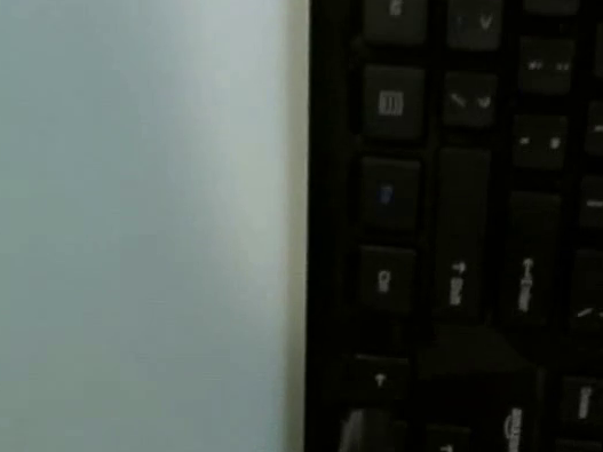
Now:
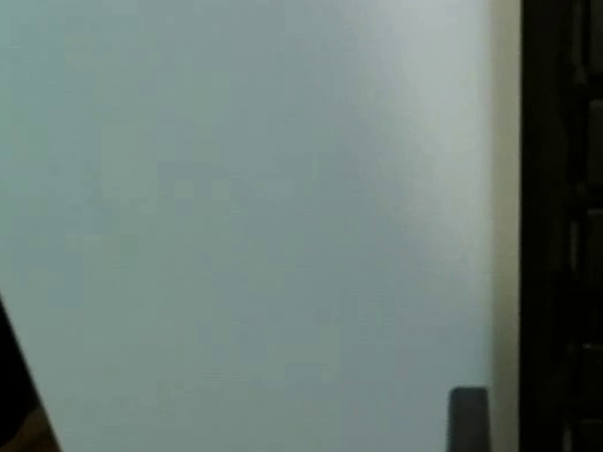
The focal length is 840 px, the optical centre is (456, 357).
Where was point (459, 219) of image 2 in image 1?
[260, 241]
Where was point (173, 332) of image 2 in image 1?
[2, 322]
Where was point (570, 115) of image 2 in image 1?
[347, 166]
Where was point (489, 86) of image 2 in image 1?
[287, 132]
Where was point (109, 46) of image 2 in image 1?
out of view
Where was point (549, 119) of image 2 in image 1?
[330, 168]
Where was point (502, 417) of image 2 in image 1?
[295, 410]
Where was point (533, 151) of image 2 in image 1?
[317, 193]
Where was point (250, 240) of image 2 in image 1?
[75, 246]
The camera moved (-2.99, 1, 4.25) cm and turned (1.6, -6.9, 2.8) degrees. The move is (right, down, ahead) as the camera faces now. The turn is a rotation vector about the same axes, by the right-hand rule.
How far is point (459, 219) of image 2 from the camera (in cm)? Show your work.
Same point in image 1: (260, 241)
Lens distortion: small
With the camera's turn undone = (260, 241) rotated by (-1.6, 6.9, -2.8) degrees = (360, 274)
Disparity in x = 360 − 459 = -99 px
Pixels from centre = 360 − 456 = -96 px
Depth = (focal length × move right − pixels from centre × move ahead) / disparity = (840 × (-2.99) − (-96) × 4.25) / (-99) = (-2511.6 − (-408)) / (-99) = -2103.6 / (-99) = 21.2 cm
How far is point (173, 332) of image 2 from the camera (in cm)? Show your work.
Same point in image 1: (2, 322)
Lens distortion: small
With the camera's turn undone = (2, 322) rotated by (-1.6, 6.9, -2.8) degrees = (125, 365)
Disparity in x = 125 − 173 = -48 px
Pixels from centre = 125 − 456 = -331 px
Depth = (focal length × move right − pixels from centre × move ahead) / disparity = (840 × (-2.99) − (-331) × 4.25) / (-48) = (-2511.6 − (-1406.75)) / (-48) = -1104.85 / (-48) = 23.0 cm
